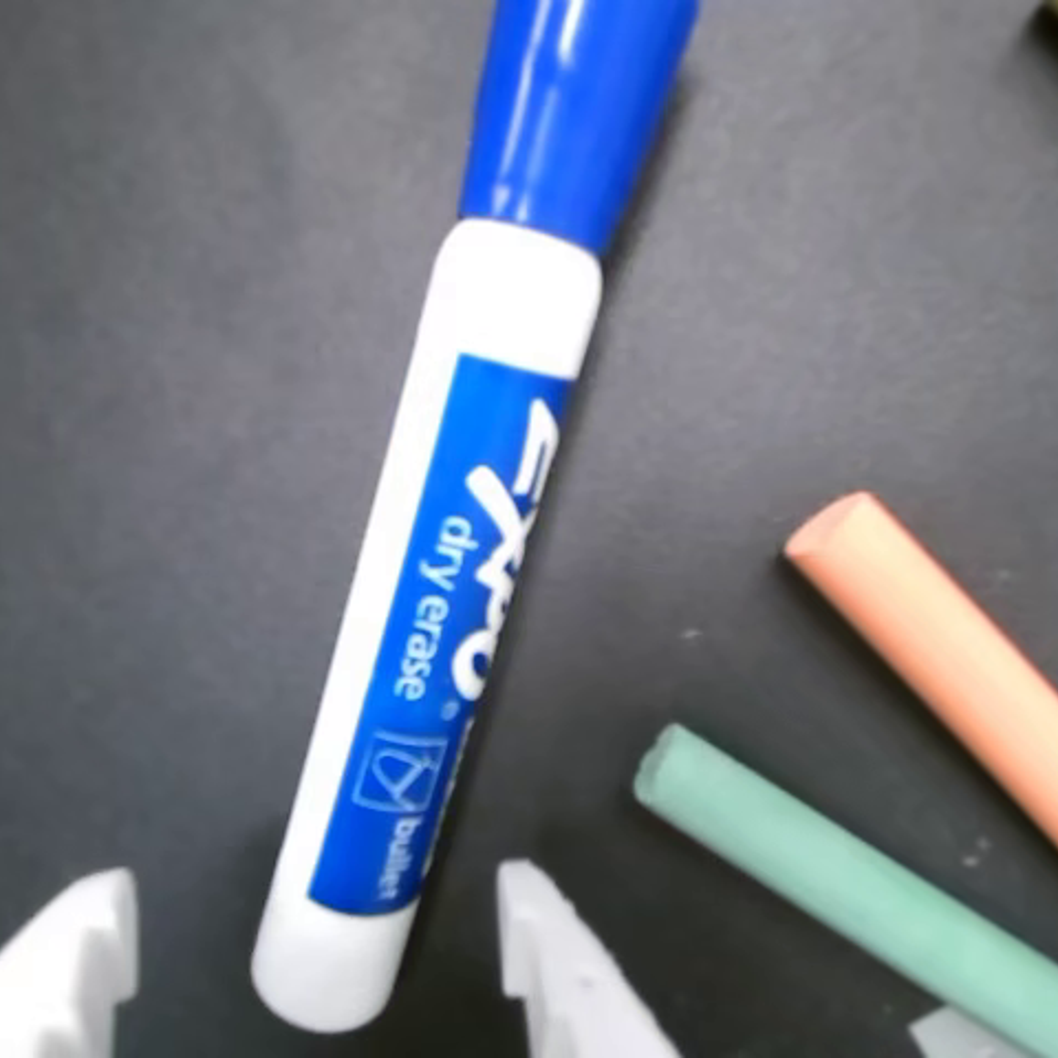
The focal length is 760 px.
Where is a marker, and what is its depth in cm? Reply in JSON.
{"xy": [580, 71], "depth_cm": 6.3}
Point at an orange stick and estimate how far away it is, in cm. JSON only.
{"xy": [860, 556], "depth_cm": 7.1}
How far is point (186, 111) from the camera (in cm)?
8.8
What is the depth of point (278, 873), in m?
0.089
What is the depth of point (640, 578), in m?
0.085
